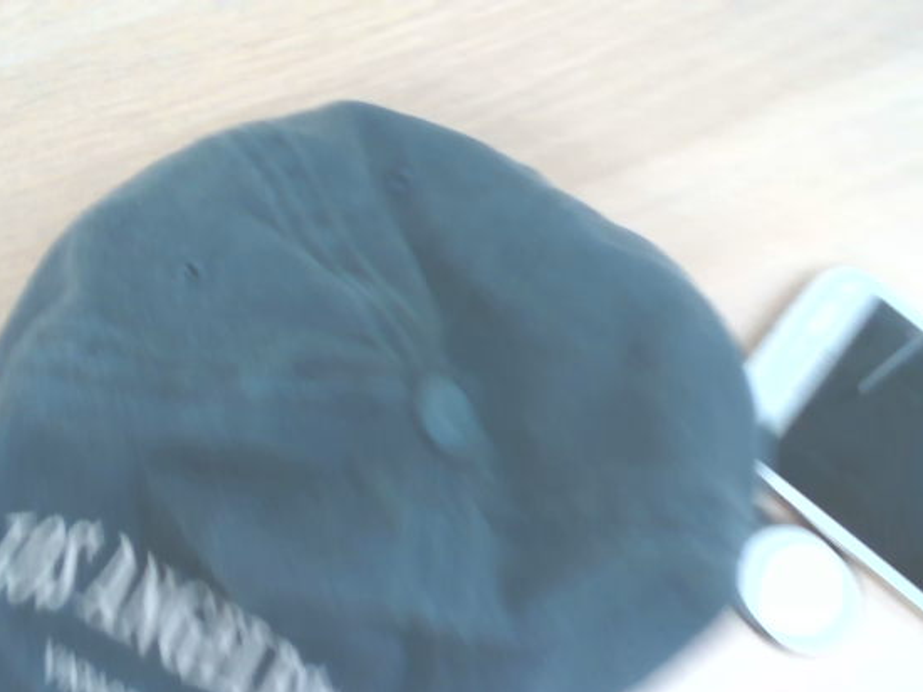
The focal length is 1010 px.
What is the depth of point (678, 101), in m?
0.329
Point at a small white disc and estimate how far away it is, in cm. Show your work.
Position in the image: (797, 592)
Edges: (764, 634), (828, 546)
Apparent size = √((828 − 764)² + (634 − 546)²) = 109 px
Physical size ≈ 3.3 cm
Depth = focal length × physical size / apparent size = 1010 × 3.3 / 109 = 30.6 cm
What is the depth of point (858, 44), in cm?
33.1
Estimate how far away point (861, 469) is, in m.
0.309
